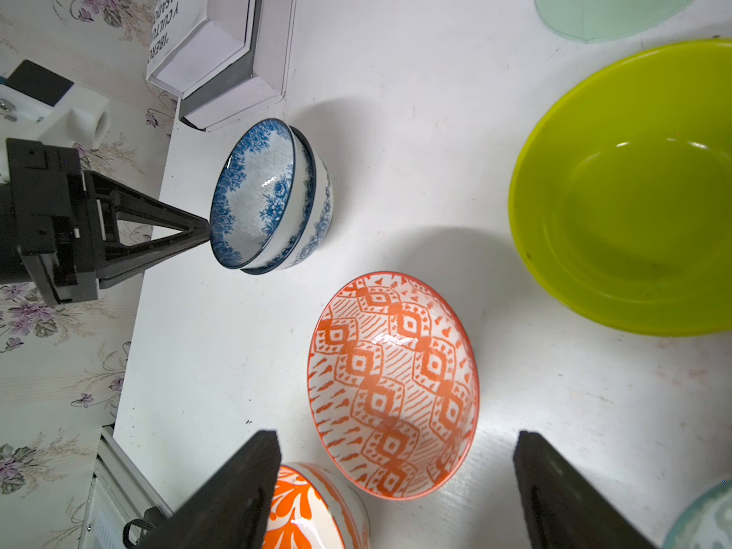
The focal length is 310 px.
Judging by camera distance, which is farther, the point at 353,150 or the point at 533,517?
the point at 353,150

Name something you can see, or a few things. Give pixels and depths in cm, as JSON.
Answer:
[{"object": "orange-white diamond bowl", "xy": [391, 380], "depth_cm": 22.1}]

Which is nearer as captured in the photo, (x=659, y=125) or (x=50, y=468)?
(x=659, y=125)

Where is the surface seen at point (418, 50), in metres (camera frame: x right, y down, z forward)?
(0.046, -0.177, 0.255)

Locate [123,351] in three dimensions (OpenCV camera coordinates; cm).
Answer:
(-41.1, 12.2, 56.3)

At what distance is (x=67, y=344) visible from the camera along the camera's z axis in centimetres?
51.1

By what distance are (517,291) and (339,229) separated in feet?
0.529

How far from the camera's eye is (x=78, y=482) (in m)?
0.540

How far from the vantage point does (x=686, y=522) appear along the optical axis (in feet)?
0.432

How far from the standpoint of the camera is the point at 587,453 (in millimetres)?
157

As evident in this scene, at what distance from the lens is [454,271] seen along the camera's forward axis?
214mm

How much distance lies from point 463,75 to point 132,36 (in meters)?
0.593

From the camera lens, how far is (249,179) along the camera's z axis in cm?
28.8

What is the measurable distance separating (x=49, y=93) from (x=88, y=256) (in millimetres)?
108

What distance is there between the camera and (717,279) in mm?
120

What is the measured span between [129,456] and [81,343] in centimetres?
18.3

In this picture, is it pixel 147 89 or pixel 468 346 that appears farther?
pixel 147 89

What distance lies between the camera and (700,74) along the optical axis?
116 millimetres
